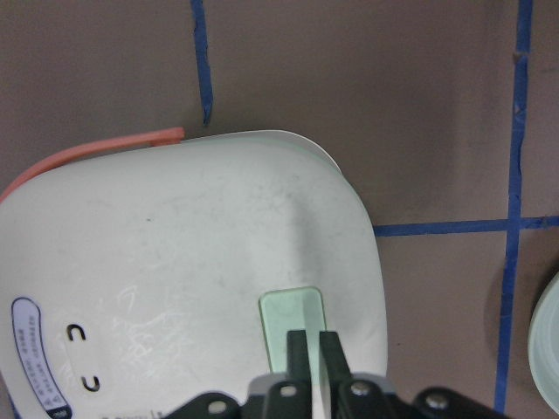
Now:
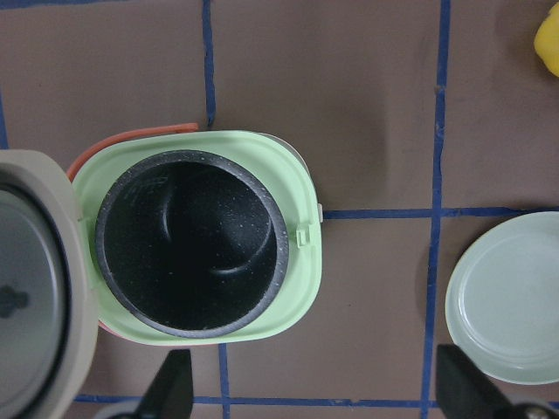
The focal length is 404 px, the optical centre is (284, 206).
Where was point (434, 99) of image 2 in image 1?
[512, 71]
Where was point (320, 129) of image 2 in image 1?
[355, 120]
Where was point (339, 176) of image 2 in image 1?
[382, 182]
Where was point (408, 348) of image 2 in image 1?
[474, 394]
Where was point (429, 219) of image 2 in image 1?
[504, 233]
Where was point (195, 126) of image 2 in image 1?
[180, 132]
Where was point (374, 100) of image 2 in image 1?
[428, 77]
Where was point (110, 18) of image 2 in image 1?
out of view
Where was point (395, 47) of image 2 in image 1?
[457, 0]
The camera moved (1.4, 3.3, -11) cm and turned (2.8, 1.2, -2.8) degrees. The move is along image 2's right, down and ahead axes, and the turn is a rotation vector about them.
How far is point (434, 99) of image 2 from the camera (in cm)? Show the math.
In image 1: (512, 71)
Lens distortion: small
Without the rotation = (512, 71) rotated by (-2.8, -1.2, 2.8) degrees = (504, 105)
Shift in x = 504 - 434 = 70 px
Pixels from centre = 504 - 284 = 220 px
Depth = (focal length × move right - pixels from centre × move ahead) / shift = (404 × 1.4 - 220 × (-11)) / 70 = (565.6 - (-2420)) / 70 = 2985.6 / 70 = 42.7 cm
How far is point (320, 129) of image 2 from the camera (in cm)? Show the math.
In image 1: (355, 120)
Lens distortion: small
Without the rotation = (355, 120) rotated by (-2.8, -1.2, 2.8) degrees = (349, 144)
Shift in x = 349 - 320 = 29 px
Pixels from centre = 349 - 284 = 65 px
Depth = (focal length × move right - pixels from centre × move ahead) / shift = (404 × 1.4 - 65 × (-11)) / 29 = (565.6 - (-715)) / 29 = 1280.6 / 29 = 44.2 cm
